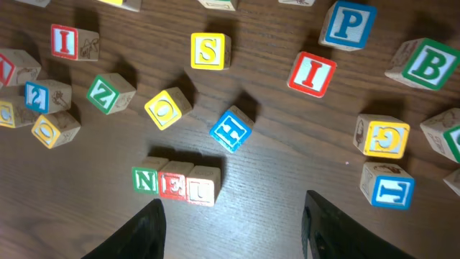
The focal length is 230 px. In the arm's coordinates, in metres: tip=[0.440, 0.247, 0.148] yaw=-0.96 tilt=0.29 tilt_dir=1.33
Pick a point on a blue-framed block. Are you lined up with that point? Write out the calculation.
Blue-framed block: pixel (231, 132)
Spot straight below the gripper: (257, 132)
Gap right in the image ≈ -0.023 m
Gap up in the image ≈ 0.006 m
Image right, in the arm's axes = (cos(yaw), sin(yaw)) = (cos(-0.96), sin(-0.96)) = (0.574, -0.819)
Image up, in the arm's axes = (-sin(yaw), cos(yaw)) = (0.819, 0.574)
Move = gap right × image right + gap up × image up = -0.023 × (0.574, -0.819) + 0.006 × (0.819, 0.574) = (-0.008, 0.022) m
New position = tip + move = (0.440, 0.247) + (-0.008, 0.022) = (0.432, 0.269) m
Distance to move = √((-0.008)² + 0.022²) = 0.023 m
Lined up (within 0.02 m)? 0.023 ≥ 0.02, so no
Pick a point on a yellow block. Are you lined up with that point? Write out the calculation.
Yellow block: pixel (208, 42)
Spot straight below the gripper: (257, 132)
Gap right in the image ≈ -0.041 m
Gap up in the image ≈ 0.084 m
Image right, in the arm's axes = (cos(yaw), sin(yaw)) = (cos(-0.96), sin(-0.96)) = (0.574, -0.819)
Image up, in the arm's axes = (-sin(yaw), cos(yaw)) = (0.819, 0.574)
Move = gap right × image right + gap up × image up = -0.041 × (0.574, -0.819) + 0.084 × (0.819, 0.574) = (0.045, 0.082) m
New position = tip + move = (0.440, 0.247) + (0.045, 0.082) = (0.485, 0.329) m
Distance to move = √(0.045² + 0.082²) = 0.094 m
Lined up (within 0.02 m)? 0.094 ≥ 0.02, so no
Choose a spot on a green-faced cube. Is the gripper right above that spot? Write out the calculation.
Green-faced cube: pixel (425, 60)
Spot straight below the gripper: (257, 132)
Gap right in the image ≈ 0.124 m
Gap up in the image ≈ 0.068 m
Image right, in the arm's axes = (cos(yaw), sin(yaw)) = (cos(-0.96), sin(-0.96)) = (0.574, -0.819)
Image up, in the arm's axes = (-sin(yaw), cos(yaw)) = (0.819, 0.574)
Move = gap right × image right + gap up × image up = 0.124 × (0.574, -0.819) + 0.068 × (0.819, 0.574) = (0.127, -0.063) m
New position = tip + move = (0.440, 0.247) + (0.127, -0.063) = (0.567, 0.184) m
Distance to move = √(0.127² + (-0.063)²) = 0.142 m
Lined up (within 0.02 m)? 0.142 ≥ 0.02, so no
